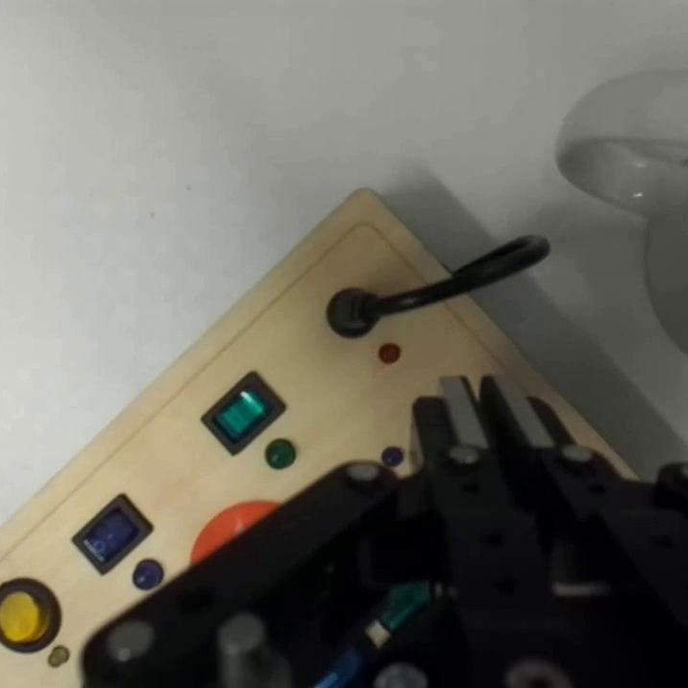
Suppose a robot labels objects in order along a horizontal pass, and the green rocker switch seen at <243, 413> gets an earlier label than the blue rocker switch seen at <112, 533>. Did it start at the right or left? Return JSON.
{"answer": "right"}
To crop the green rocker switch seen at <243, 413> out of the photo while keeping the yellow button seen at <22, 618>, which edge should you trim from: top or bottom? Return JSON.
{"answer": "top"}
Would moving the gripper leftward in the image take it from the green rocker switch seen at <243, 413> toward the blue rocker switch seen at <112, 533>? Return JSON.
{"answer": "yes"}
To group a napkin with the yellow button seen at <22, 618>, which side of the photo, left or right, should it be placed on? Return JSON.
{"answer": "left"}
